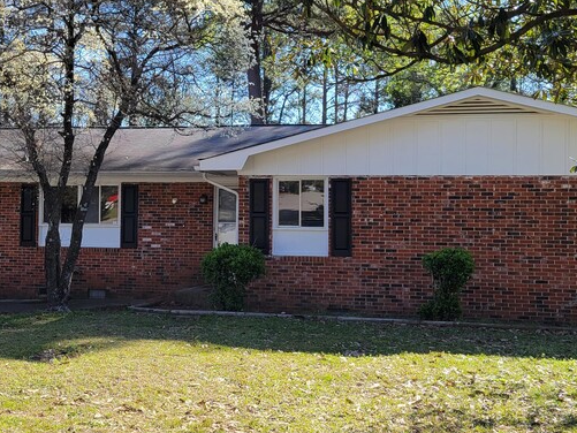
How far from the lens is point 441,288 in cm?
1306

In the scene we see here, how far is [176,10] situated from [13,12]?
283 centimetres

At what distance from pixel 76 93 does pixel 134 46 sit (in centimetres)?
136

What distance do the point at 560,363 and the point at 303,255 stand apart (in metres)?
5.94

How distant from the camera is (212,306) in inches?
553

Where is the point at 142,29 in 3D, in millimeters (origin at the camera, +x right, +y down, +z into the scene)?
(-2660, -3397, 13254)

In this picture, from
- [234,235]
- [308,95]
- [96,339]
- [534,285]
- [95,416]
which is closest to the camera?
[95,416]

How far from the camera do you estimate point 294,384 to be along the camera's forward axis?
775cm

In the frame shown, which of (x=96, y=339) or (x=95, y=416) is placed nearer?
(x=95, y=416)

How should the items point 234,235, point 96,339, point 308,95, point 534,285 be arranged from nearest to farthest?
1. point 96,339
2. point 534,285
3. point 234,235
4. point 308,95

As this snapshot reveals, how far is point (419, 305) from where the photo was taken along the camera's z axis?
540 inches

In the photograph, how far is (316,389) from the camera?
7505mm

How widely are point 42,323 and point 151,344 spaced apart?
316cm

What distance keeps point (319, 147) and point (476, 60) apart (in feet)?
25.9

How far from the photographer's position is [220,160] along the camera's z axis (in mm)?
14041

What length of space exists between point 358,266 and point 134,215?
5345 millimetres

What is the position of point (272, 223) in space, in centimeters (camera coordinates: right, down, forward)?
(-33, 14, 1448)

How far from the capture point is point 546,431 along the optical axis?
6176mm

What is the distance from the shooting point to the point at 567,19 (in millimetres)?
6873

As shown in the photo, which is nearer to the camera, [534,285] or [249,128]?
[534,285]

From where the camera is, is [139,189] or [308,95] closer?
[139,189]

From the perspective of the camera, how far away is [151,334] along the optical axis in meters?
10.9

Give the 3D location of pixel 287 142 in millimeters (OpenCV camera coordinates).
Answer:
(-35, -1405, 14023)
